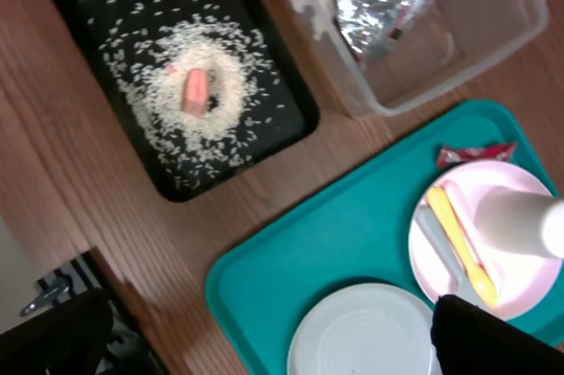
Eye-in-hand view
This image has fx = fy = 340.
Relative to the red wrapper, is the camera's pointing error a leftward one? Format: JSON
Answer:
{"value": "yes"}
If this photo were flipped vertically, which side would the red wrapper be on, right or left? Format: JSON
Answer:
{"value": "right"}
